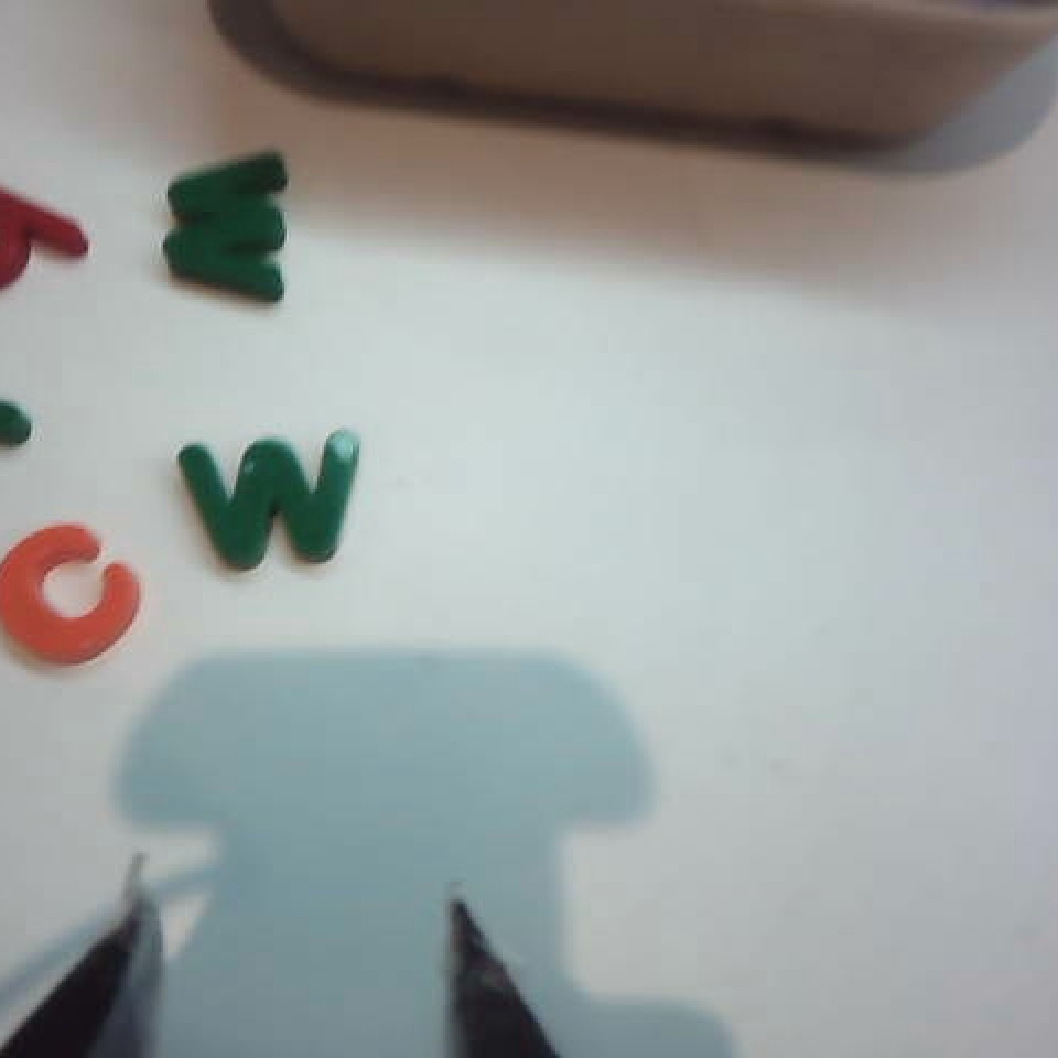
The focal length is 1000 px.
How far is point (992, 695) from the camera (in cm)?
16.6
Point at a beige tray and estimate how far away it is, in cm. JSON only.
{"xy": [851, 67], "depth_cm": 18.1}
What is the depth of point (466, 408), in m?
0.188
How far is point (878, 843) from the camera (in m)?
0.158
